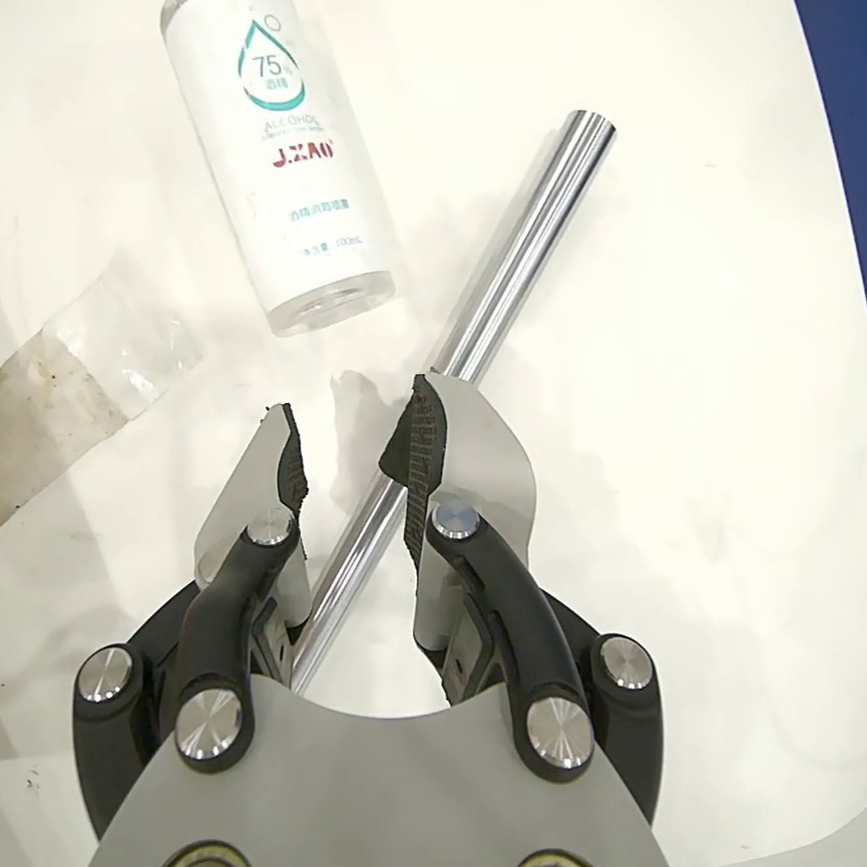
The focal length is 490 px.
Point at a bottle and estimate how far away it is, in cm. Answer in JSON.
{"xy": [284, 150], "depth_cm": 12.5}
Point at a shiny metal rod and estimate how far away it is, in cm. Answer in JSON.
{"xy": [489, 309], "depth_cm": 15.3}
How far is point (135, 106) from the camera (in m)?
0.166
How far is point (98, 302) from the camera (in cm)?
17.5
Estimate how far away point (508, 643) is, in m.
0.070
